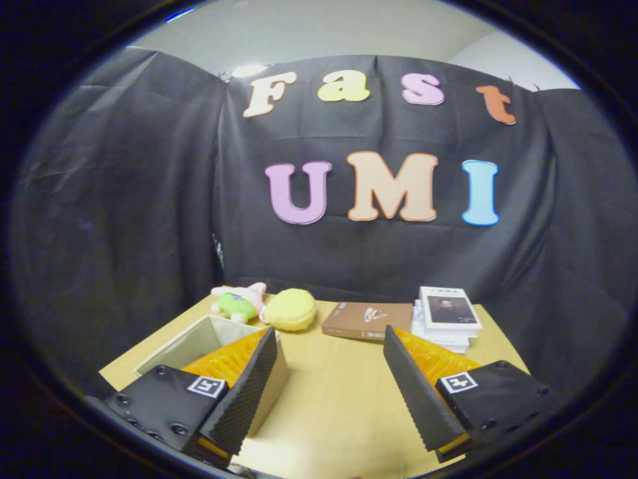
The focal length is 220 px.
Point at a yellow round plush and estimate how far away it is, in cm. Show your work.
Position in the image: (290, 308)
Opposite edges: (264, 309), (316, 309)
Span in pixels = 316 − 264 = 52 px
True span ≈ 15.9 cm
Depth = focal length × true span ÷ span in pixels = 220 × 15.9 ÷ 52 = 67.3 cm
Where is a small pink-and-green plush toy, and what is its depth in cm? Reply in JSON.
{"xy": [240, 305], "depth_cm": 64.4}
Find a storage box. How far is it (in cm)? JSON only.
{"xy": [213, 331], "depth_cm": 44.6}
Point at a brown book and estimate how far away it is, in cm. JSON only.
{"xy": [358, 320], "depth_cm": 62.6}
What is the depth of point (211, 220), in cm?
98.2
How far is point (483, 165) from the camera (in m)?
0.697
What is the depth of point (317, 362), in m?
0.507
